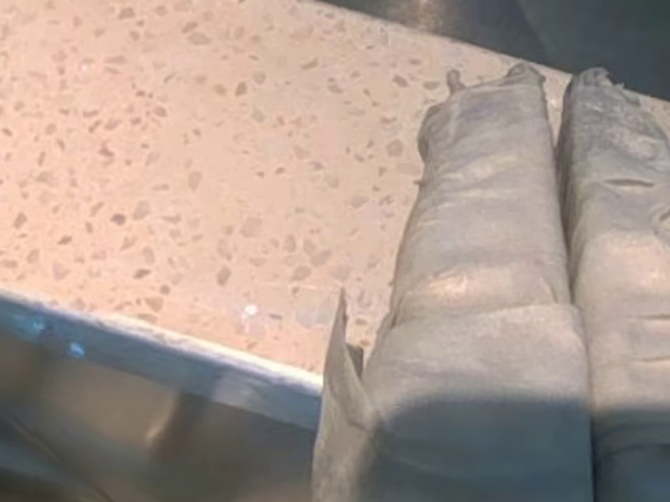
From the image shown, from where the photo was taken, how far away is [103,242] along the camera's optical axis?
245 mm

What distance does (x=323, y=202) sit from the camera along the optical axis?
24.9 cm

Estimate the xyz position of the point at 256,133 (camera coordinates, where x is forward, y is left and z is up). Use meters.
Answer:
(0.257, 0.019, 0.029)

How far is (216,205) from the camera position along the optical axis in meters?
0.25

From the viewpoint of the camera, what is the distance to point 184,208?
0.25 metres

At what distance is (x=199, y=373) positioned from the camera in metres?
0.24

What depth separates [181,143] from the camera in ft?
0.84

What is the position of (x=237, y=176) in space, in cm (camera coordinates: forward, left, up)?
(25.2, 2.3, 1.8)

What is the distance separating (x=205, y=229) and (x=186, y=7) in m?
0.06

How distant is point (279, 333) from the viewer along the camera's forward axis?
23.3 centimetres

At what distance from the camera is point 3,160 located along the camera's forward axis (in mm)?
254

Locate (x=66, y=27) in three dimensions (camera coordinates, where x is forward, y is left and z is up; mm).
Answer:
(269, 68, 57)

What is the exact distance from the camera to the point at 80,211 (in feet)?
0.82
